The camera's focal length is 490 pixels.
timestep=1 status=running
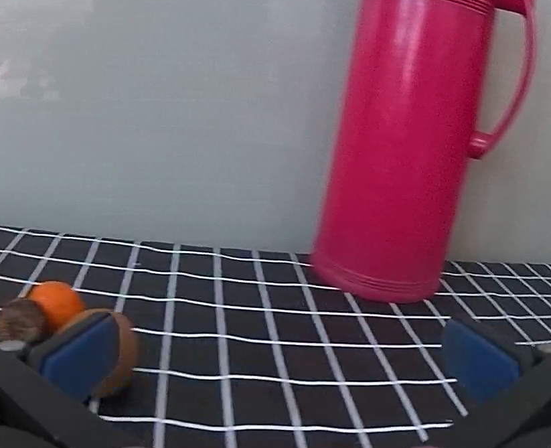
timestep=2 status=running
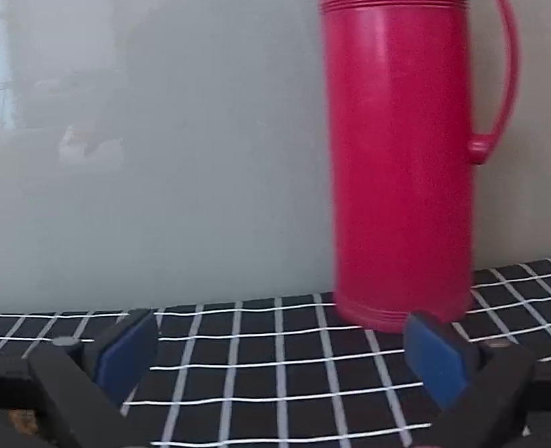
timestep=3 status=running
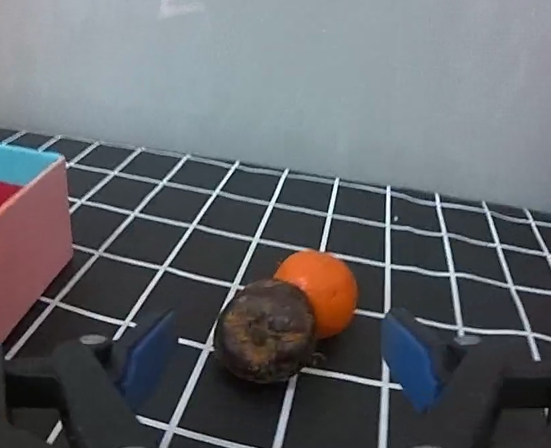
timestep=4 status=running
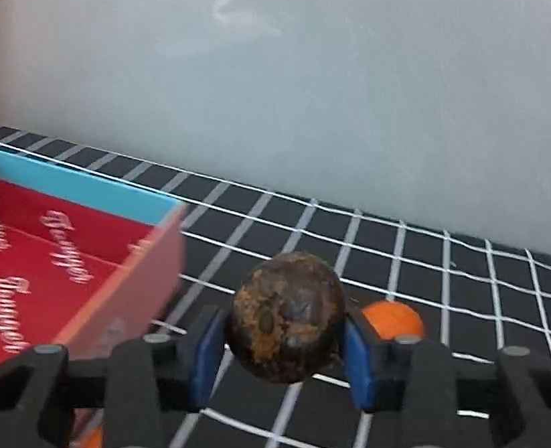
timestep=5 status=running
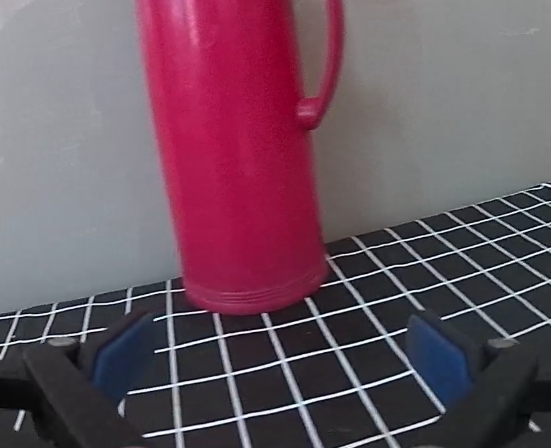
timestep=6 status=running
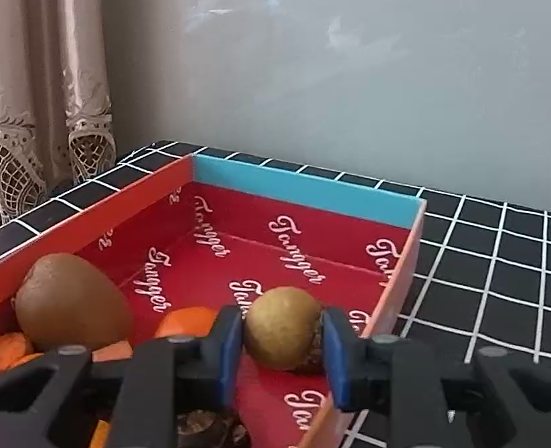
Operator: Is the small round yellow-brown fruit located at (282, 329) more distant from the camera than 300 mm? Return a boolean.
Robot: false
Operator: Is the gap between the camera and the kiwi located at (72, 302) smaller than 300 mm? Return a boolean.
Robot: true
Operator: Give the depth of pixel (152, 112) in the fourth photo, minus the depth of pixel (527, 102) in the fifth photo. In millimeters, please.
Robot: -72 mm
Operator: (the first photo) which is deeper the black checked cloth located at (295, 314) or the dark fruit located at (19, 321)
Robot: the black checked cloth
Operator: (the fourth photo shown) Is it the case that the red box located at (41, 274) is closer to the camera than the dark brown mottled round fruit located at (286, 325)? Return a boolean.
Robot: false
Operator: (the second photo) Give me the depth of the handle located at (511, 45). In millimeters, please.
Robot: 340 mm
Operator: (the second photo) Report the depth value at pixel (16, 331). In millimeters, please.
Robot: 447 mm
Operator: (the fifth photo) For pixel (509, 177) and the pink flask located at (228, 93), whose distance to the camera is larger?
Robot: pixel (509, 177)
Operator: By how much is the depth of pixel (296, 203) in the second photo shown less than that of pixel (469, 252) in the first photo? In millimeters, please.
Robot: 82 mm
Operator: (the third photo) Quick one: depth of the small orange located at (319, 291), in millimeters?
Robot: 203 mm
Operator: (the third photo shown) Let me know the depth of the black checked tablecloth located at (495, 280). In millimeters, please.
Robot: 273 mm
